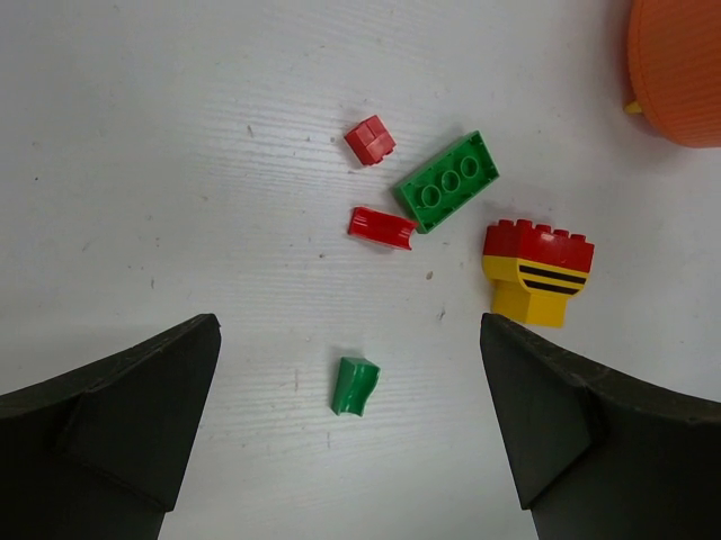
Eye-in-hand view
### Quick check: the cube wider than 1 cm? True or false?
True.

### In this image, which is closer: the white worktop or the block?
white worktop

### Give me the depth of the flat brick. Give it in centimetres. Number only.
25.9

